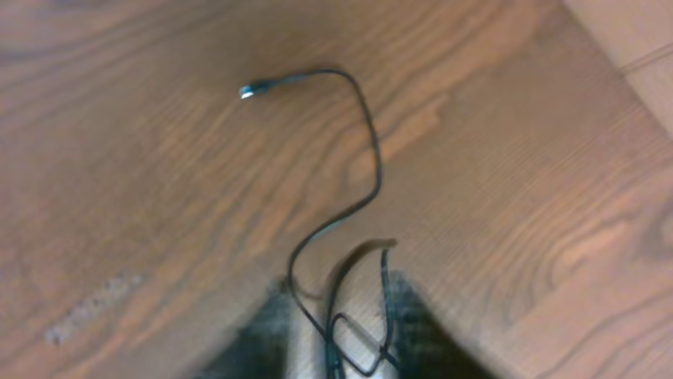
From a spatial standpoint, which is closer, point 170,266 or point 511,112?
point 170,266

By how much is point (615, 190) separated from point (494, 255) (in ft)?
0.45

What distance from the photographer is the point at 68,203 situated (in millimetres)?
280

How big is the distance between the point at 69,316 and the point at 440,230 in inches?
12.38

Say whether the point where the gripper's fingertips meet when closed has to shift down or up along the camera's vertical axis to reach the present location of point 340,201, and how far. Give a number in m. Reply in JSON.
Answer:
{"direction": "up", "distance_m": 0.023}

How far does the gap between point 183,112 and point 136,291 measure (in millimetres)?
155

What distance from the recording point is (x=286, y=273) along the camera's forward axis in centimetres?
28.8

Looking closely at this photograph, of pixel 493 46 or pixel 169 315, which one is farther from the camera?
pixel 493 46

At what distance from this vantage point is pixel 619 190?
31.9 centimetres

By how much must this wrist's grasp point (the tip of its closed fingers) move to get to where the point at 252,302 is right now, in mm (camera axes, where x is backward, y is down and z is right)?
(-188, 60, -67)

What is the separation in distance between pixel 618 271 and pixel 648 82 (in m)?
0.18

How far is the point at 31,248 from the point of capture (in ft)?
0.90

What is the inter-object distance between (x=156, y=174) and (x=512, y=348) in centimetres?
34.2

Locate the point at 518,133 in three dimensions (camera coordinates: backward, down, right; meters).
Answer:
(-0.318, -0.051, 0.174)

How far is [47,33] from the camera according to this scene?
0.29 m

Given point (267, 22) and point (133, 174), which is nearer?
point (133, 174)

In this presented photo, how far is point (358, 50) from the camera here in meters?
0.32

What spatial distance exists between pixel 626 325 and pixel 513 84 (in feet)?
0.79

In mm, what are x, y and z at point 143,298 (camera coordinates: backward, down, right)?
(-277, 90, -155)

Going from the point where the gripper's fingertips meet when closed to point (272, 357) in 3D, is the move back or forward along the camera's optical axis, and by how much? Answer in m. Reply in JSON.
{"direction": "back", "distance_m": 0.035}

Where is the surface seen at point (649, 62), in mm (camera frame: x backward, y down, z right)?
(-315, -116, 294)

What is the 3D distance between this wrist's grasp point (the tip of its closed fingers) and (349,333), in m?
0.21

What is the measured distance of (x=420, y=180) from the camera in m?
0.31

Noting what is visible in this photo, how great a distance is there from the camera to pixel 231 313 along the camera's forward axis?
11.06 inches

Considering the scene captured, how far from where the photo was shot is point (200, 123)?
0.30m
